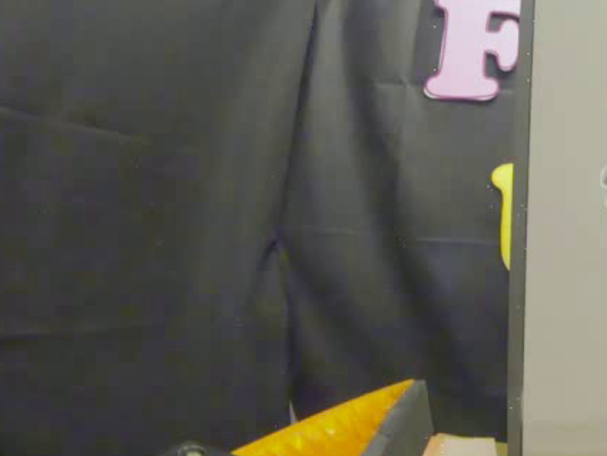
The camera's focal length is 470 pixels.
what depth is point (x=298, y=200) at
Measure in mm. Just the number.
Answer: 1141
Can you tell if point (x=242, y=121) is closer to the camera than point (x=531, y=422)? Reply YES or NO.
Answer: NO.
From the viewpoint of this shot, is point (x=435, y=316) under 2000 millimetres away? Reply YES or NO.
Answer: YES.
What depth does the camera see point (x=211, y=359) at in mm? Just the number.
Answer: 967
